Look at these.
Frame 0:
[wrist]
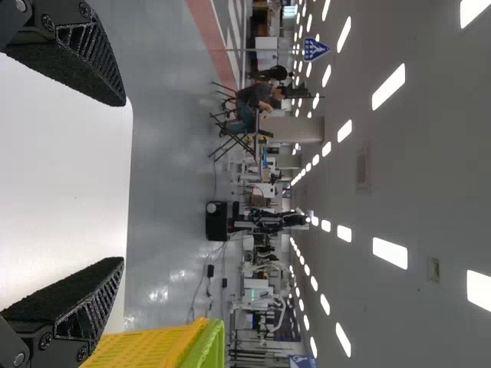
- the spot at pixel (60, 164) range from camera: 0.4 m
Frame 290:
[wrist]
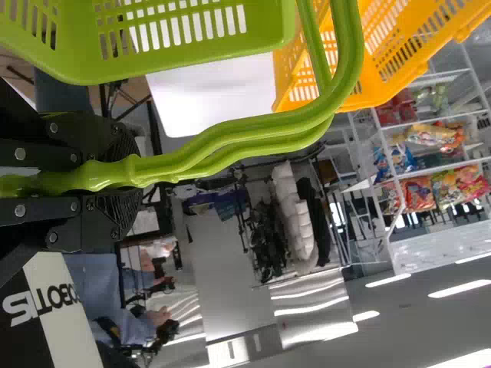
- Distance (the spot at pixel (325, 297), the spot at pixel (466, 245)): 2.4 m
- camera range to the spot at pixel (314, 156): 4.1 m
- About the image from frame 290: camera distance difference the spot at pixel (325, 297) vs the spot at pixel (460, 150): 1.9 m
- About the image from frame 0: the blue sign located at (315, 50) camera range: 5.6 m
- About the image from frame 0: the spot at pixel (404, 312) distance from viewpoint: 3.8 m
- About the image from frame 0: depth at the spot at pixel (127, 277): 2.1 m
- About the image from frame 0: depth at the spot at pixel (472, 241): 2.6 m
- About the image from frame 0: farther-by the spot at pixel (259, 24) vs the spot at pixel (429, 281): 6.4 m
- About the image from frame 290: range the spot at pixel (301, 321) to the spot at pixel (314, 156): 2.2 m
